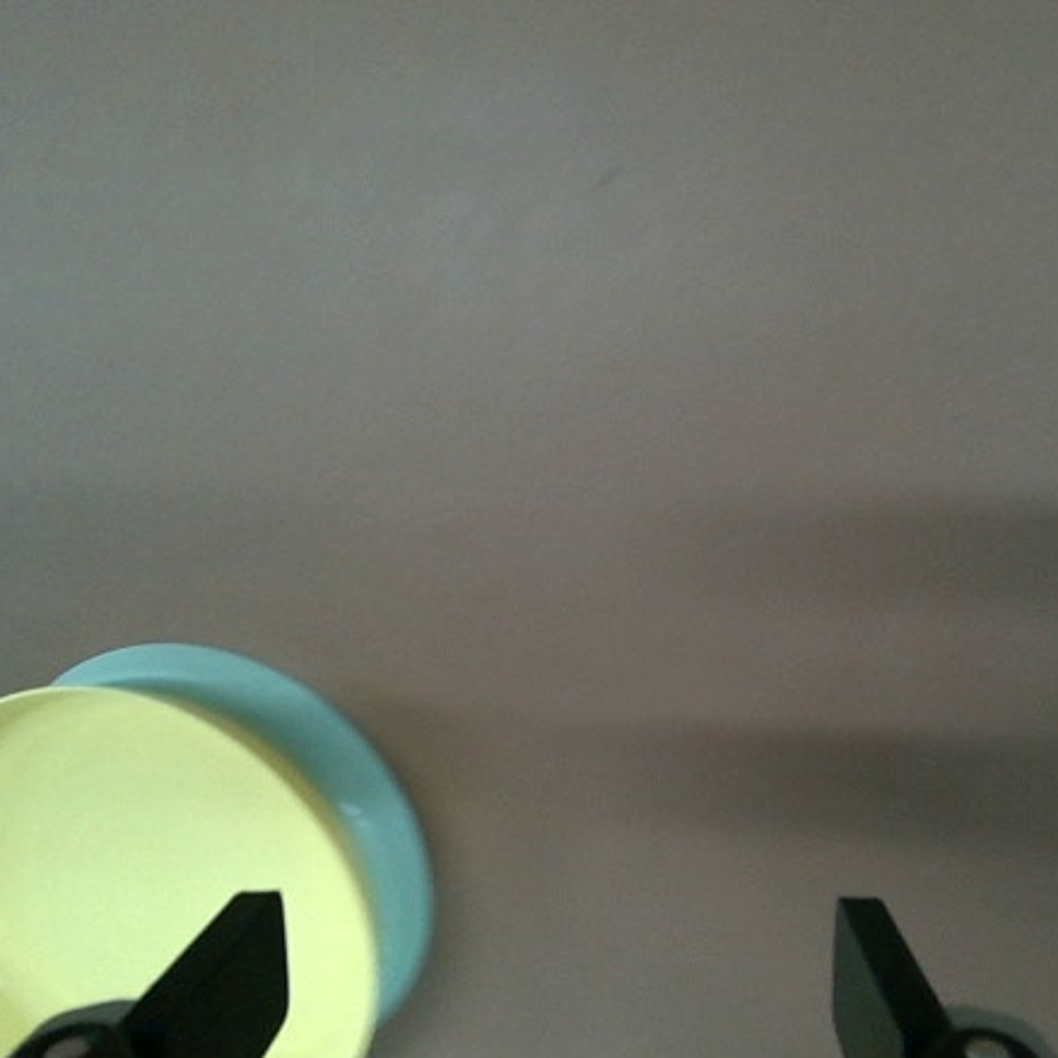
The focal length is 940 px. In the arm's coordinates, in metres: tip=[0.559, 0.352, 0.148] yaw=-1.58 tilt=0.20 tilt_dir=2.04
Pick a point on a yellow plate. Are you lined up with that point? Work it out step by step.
Yellow plate: pixel (78, 825)
Going straight down, the gripper lands at: (675, 669)
Gap right in the picture ≈ -0.215 m
Gap up in the picture ≈ -0.062 m
Picture right, in the arm's axes = (cos(yaw), sin(yaw)) = (cos(-1.58), sin(-1.58)) = (-0.009, -1.000)
Picture up, in the arm's axes = (-sin(yaw), cos(yaw)) = (1.000, -0.009)
Move = gap right × picture right + gap up × picture up = -0.215 × (-0.009, -1.000) + (-0.062) × (1.000, -0.009) = (-0.060, 0.216) m
Goal = tip + move = (0.559, 0.352) + (-0.060, 0.216) = (0.499, 0.568) m
Distance to move = √((-0.060)² + 0.216²) = 0.224 m
Lined up (within 0.02 m)? 0.224 ≥ 0.02, so no
